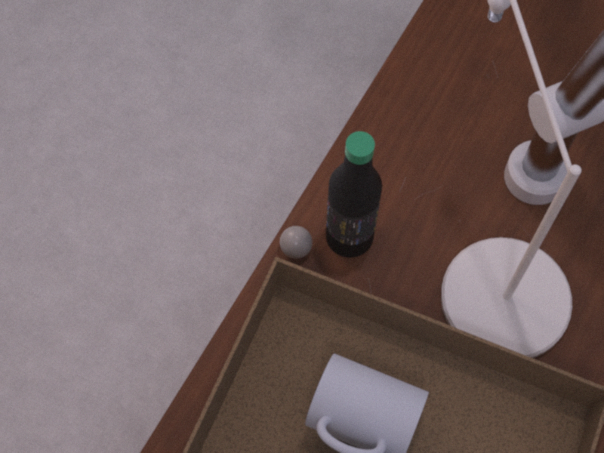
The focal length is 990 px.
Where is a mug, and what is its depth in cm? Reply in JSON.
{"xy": [364, 409], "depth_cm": 105.6}
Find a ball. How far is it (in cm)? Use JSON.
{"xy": [296, 241], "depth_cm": 118.9}
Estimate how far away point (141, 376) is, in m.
2.06
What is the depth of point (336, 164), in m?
1.28
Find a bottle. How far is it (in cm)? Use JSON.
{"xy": [353, 198], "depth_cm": 108.6}
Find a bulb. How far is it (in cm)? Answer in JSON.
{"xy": [497, 9], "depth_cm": 93.1}
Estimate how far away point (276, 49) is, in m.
2.40
